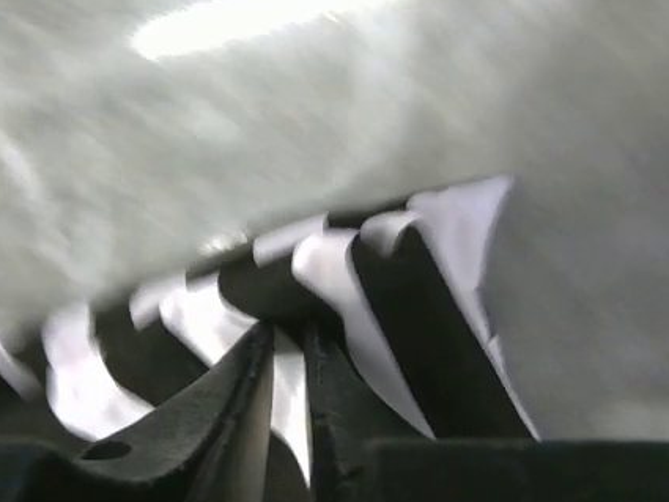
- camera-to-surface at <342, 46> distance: 12.5 cm
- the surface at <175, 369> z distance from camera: 16.7 cm
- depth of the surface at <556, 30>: 11.1 cm
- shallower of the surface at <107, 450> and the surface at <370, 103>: the surface at <107, 450>
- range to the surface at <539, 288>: 13.2 cm
